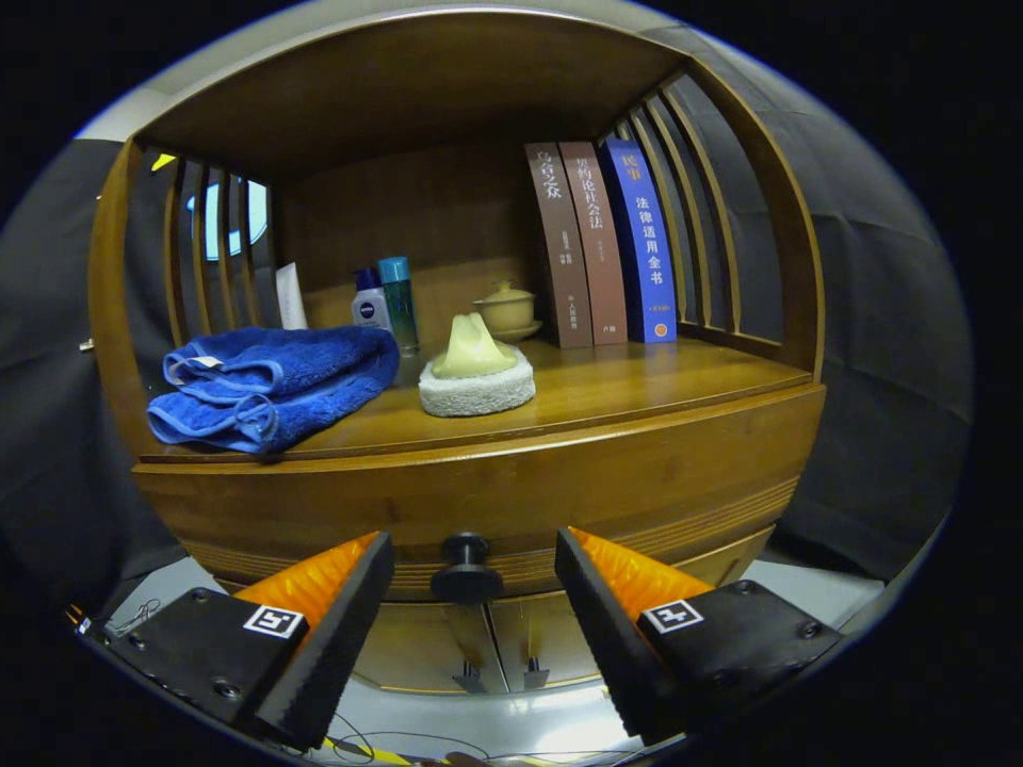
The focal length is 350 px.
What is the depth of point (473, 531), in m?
0.169
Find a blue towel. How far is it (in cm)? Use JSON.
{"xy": [269, 381], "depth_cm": 19.5}
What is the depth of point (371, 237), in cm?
44.7
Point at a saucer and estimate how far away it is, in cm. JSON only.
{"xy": [520, 333], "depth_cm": 40.2}
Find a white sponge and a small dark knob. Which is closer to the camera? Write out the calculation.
White sponge: pixel (491, 392), depth ≈ 19.8 cm
Small dark knob: pixel (468, 573), depth ≈ 14.2 cm
Depths: 14.2 < 19.8
Closer to the camera: small dark knob
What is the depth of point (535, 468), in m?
0.160
